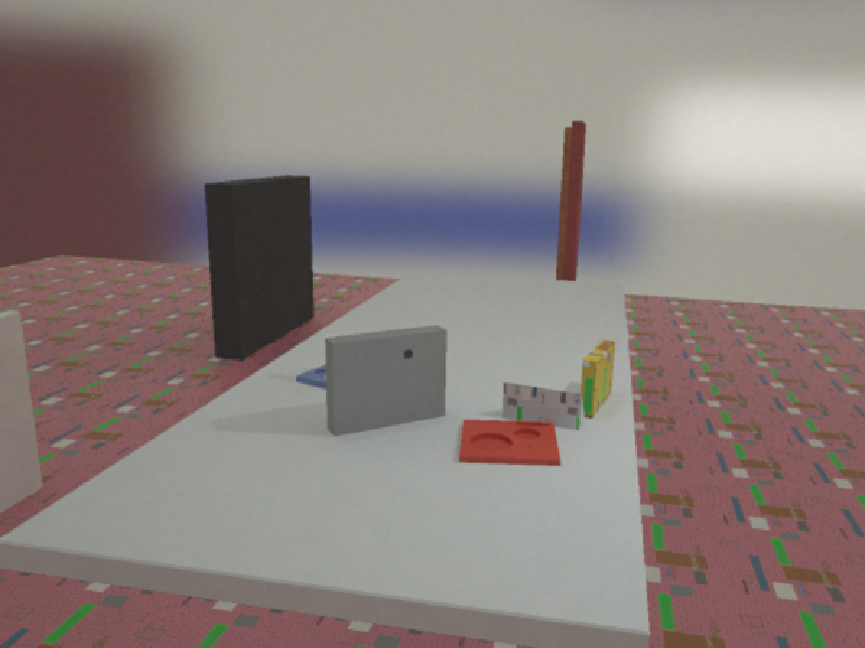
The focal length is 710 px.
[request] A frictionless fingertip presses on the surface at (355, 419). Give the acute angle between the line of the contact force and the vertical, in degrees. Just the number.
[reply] 90
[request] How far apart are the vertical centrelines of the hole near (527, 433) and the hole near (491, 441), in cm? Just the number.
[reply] 5.4
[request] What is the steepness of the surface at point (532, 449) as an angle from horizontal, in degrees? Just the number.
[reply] 0
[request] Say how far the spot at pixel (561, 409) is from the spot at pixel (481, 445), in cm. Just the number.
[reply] 12.5
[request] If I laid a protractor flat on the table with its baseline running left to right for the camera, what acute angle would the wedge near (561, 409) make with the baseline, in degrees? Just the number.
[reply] 24
